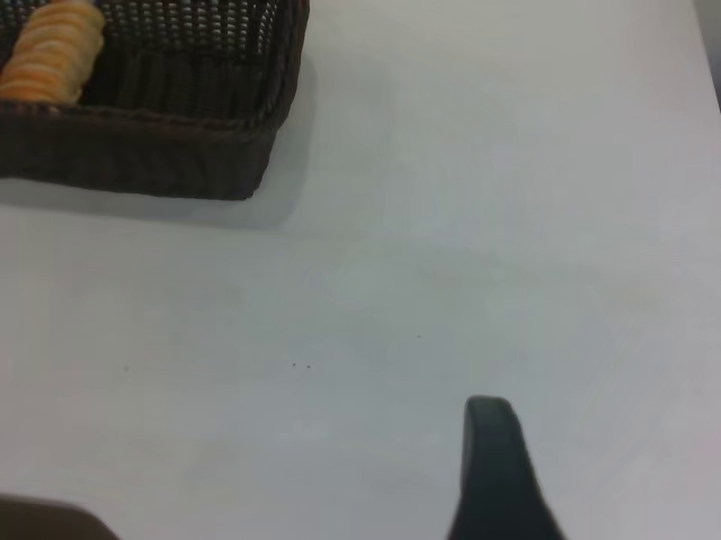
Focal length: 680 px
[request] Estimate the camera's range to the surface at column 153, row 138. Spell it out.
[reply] seventeen inches
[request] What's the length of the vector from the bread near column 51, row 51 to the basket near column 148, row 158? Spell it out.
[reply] four inches
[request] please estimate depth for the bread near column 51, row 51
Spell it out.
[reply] eighteen inches
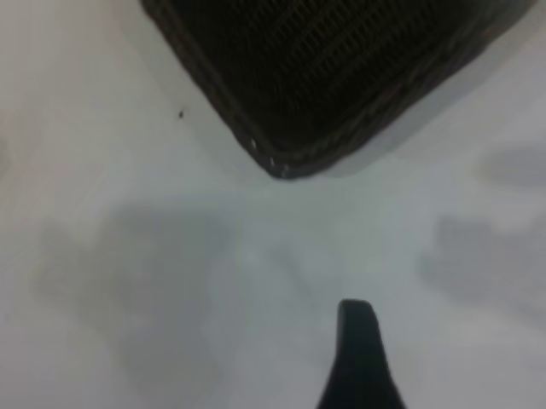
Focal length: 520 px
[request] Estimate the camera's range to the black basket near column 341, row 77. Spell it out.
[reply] fifteen inches
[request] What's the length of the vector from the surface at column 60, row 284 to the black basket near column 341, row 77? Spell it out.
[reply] twelve inches
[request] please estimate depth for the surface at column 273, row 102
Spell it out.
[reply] fifteen inches
